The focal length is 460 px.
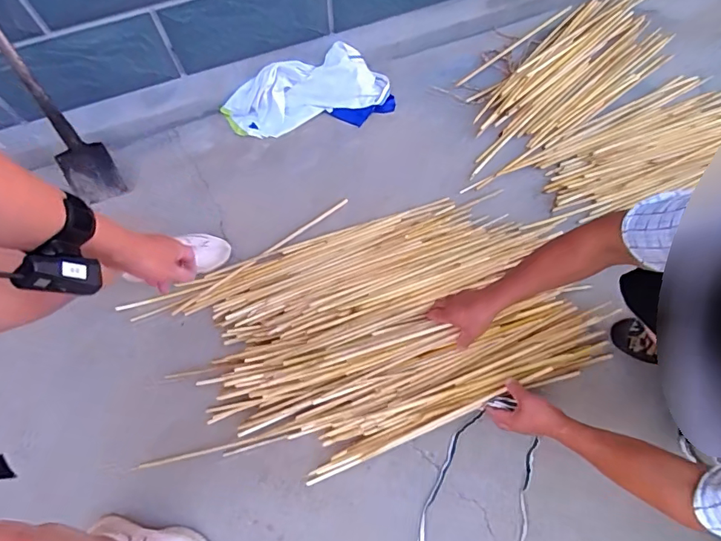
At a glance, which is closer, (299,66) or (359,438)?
(359,438)

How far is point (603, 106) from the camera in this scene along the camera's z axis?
1.25 m

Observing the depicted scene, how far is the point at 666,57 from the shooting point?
131.7 centimetres

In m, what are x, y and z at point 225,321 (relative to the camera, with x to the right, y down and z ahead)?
(-0.297, 0.111, 1.017)

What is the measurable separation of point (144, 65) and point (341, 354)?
85.5 centimetres

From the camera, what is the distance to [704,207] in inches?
50.73

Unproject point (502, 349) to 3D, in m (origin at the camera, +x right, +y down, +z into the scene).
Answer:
(0.299, 0.167, 0.973)

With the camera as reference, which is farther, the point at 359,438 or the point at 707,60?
the point at 707,60

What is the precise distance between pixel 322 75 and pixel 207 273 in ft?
1.98

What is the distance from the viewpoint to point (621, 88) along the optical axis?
1.29m

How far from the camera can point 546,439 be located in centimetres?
95.2

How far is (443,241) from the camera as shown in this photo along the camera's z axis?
109.4 centimetres

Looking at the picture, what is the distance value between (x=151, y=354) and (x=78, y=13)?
0.75 metres

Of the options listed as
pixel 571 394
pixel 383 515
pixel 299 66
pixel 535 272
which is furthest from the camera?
pixel 299 66

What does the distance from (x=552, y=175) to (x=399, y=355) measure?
24.57 inches

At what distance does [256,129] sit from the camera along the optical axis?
1253 millimetres

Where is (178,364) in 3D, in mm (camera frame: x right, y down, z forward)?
(-401, 207, 1014)

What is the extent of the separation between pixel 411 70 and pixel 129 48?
2.351 feet

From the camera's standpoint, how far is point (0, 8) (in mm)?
913

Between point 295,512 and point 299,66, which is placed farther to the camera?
point 299,66

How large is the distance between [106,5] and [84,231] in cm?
81.1

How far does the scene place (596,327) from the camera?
994 mm

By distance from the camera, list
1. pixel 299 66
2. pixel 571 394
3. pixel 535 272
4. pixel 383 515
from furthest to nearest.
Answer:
pixel 299 66
pixel 571 394
pixel 383 515
pixel 535 272
